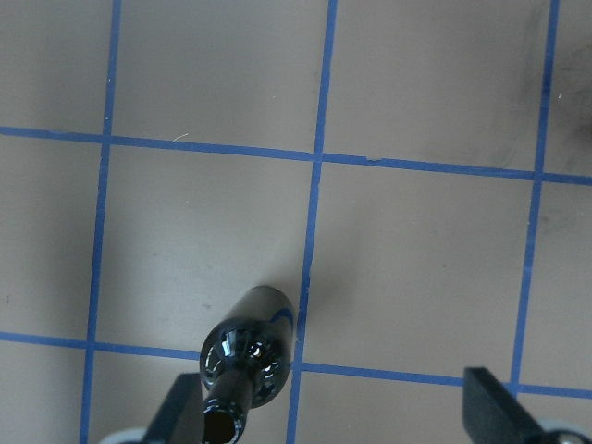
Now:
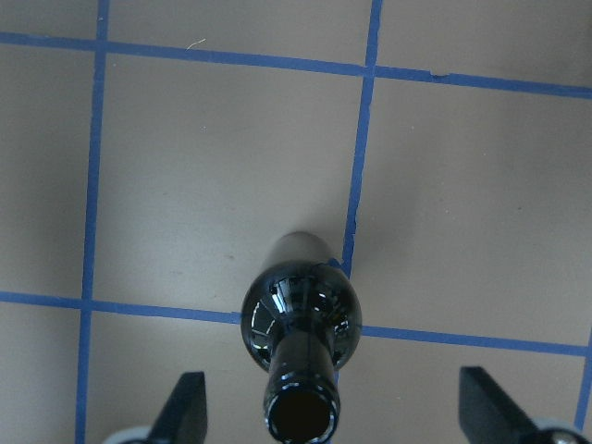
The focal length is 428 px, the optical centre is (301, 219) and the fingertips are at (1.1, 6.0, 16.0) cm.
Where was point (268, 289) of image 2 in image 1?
[220, 337]
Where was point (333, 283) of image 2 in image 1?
[268, 335]
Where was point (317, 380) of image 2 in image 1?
[231, 405]
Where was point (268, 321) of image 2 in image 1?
[216, 362]
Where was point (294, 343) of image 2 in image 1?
[226, 379]
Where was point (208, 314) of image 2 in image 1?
[189, 353]
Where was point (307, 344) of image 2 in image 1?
[236, 380]
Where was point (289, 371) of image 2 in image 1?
[215, 397]
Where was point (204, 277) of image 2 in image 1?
[186, 323]
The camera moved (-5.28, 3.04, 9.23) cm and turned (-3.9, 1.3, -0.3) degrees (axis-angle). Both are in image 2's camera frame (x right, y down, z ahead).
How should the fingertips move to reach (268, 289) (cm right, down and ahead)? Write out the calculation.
Match in image 1: (220, 337)
Lens distortion: small
Without the rotation = (220, 337) rotated by (3.9, -1.3, 0.3) degrees = (211, 306)
Shift in x = 211 − 268 = -57 px
Pixels from centre = 211 − 301 = -90 px
Depth = (focal length × move right − pixels from centre × move ahead) ÷ shift = (428 × (-5.28) − (-90) × 9.23) ÷ (-57) = (-2259.84 − (-830.7)) ÷ (-57) = -1429.14 ÷ (-57) = 25.1 cm
Right of the camera = (x − centre x) × depth ÷ focal length = (268 − 301) × 25.1 ÷ 428 = -1.9 cm
Down from the camera = (y − centre y) × depth ÷ focal length = (289 − 219) × 25.1 ÷ 428 = 4.1 cm
Offset = (right, down, depth) − fingertips = (-1.9, 4.1, 25.1) − (1.1, 6.0, 16.0) = (-3.0, -1.9, 9.1) cm
Between the fingers? no
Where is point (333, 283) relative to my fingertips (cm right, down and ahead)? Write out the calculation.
Match in image 1: (268, 335)
Lens distortion: small
Without the rotation = (268, 335) rotated by (3.9, -1.3, 0.3) degrees = (258, 304)
Shift in x = 258 − 333 = -75 px
Pixels from centre = 258 − 301 = -43 px
Depth = (focal length × move right − pixels from centre × move ahead) ÷ shift = (428 × (-5.28) − (-43) × 9.23) ÷ (-75) = (-2259.84 − (-396.89)) ÷ (-75) = -1862.95 ÷ (-75) = 24.8 cm
Right of the camera = (x − centre x) × depth ÷ focal length = (333 − 301) × 24.8 ÷ 428 = 1.9 cm
Down from the camera = (y − centre y) × depth ÷ focal length = (283 − 219) × 24.8 ÷ 428 = 3.7 cm
Offset = (right, down, depth) − fingertips = (1.9, 3.7, 24.8) − (1.1, 6.0, 16.0) = (0.8, -2.3, 8.8) cm
Between the fingers? no
